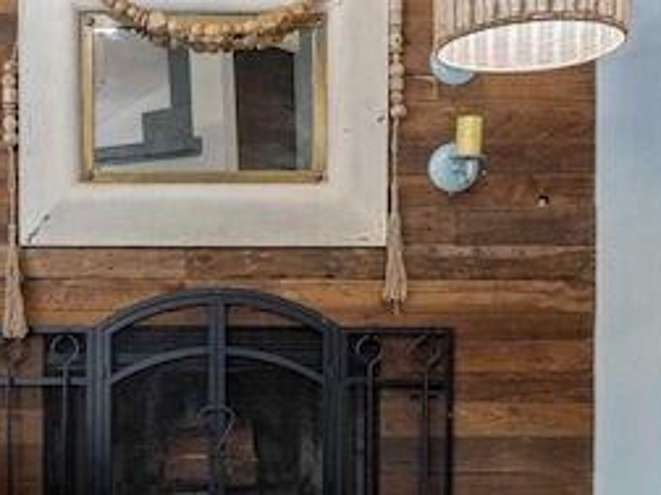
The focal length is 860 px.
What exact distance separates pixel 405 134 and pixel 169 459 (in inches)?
41.4

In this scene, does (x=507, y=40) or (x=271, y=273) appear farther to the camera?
(x=271, y=273)

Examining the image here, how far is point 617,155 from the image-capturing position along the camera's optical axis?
2367mm

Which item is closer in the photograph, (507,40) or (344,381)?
(507,40)

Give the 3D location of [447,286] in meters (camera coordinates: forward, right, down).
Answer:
(2.31, 0.30, 0.11)

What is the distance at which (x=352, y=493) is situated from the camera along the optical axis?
7.29 ft

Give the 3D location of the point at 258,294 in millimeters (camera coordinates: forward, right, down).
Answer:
(2216, -190, 124)

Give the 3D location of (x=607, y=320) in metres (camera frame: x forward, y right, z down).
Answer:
(2.35, 0.71, 0.20)

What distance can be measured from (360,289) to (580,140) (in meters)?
0.69

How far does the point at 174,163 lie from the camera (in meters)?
2.22

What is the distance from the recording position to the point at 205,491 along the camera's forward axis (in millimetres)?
2219

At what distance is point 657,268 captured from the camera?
7.58 feet

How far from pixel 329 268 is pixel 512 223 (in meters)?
0.49

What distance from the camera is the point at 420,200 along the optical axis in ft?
7.58

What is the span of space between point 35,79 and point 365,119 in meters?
0.85

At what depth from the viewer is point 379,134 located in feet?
7.50

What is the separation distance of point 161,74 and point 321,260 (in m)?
0.64

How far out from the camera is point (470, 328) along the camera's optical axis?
7.58 ft

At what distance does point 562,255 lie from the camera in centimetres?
236

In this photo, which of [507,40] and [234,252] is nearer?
[507,40]

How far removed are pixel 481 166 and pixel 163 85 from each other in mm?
850
